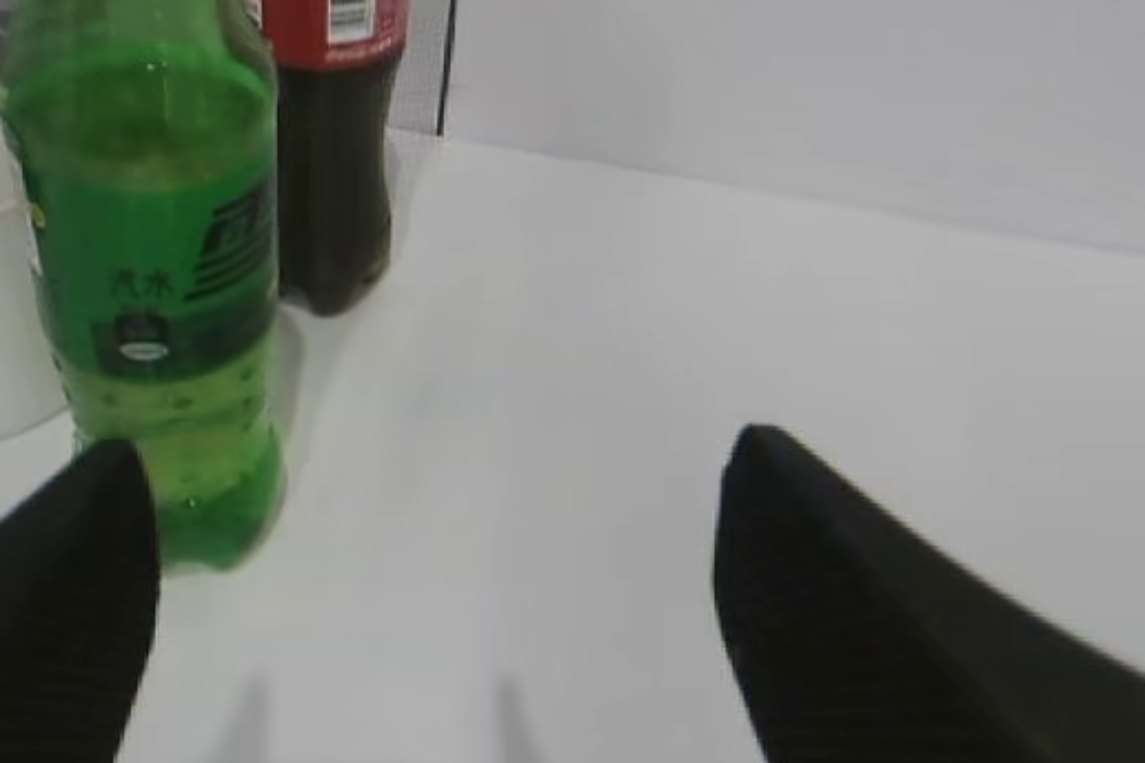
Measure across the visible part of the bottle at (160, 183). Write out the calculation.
Actual span ≈ 4.7 cm
Edge pixels: (24, 185), (272, 182)
Span in pixels = √((272 - 24)² + (185 - 182)²) = 248 px
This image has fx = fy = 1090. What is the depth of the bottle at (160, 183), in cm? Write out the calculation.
Depth = focal length · actual span / span in pixels = 1090 · 4.7 / 248 = 20.7 cm
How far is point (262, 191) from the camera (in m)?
0.223
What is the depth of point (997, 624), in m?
0.079
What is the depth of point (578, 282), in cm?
40.3
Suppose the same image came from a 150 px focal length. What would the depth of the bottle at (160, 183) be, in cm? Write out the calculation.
Depth = focal length · actual span / span in pixels = 150 · 4.7 / 248 = 2.8 cm
